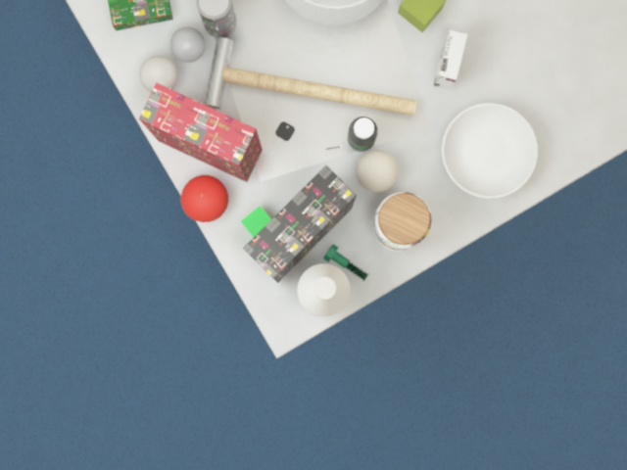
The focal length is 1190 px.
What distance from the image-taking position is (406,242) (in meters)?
1.755

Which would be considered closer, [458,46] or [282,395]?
[458,46]

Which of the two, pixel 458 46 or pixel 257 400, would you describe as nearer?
pixel 458 46

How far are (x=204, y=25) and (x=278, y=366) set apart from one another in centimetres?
93.4

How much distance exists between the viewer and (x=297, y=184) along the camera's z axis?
190.0 cm

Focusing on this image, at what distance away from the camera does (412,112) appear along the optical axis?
6.188 ft

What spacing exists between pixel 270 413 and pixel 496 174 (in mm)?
915

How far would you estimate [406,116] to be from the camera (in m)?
1.908

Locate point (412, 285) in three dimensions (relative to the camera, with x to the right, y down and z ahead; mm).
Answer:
(217, 110, 2592)

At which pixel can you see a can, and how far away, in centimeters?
[217, 17], 178.5 centimeters

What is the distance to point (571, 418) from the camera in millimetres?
2572

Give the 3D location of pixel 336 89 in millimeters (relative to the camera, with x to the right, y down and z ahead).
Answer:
(37, -231, 1886)

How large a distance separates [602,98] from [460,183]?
10.82 inches

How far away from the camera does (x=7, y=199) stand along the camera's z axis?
260.4 centimetres

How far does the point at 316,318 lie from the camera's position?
188.5 cm

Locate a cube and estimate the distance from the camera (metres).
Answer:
[256, 220], 1.857 metres

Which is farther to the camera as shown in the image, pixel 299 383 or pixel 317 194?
pixel 299 383

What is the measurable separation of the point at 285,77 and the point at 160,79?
7.82 inches

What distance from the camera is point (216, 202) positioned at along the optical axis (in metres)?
1.834
